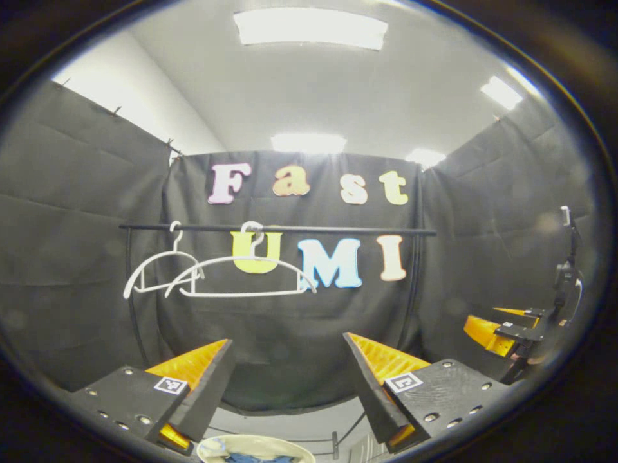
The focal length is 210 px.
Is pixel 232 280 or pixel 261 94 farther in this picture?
pixel 261 94

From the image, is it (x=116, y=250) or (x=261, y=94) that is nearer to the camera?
(x=116, y=250)

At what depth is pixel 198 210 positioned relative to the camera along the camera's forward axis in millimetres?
1191

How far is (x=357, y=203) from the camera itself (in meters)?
1.271

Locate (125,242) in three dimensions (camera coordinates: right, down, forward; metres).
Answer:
(-1.080, 0.067, 0.856)

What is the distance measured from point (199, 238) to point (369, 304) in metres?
1.131

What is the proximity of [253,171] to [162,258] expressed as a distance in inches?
35.85

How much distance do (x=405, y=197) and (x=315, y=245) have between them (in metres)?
0.694

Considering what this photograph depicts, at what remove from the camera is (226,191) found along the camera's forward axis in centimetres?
124.1

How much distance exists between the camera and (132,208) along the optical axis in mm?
932

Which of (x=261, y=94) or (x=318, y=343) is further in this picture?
(x=261, y=94)

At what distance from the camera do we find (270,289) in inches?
44.11

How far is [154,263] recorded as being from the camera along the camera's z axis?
106.4 centimetres

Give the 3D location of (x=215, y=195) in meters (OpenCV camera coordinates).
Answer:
(-0.606, -0.270, 1.226)

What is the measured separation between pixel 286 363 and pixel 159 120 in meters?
2.518

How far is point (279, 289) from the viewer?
1124mm

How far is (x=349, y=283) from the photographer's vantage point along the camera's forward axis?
113.1 centimetres
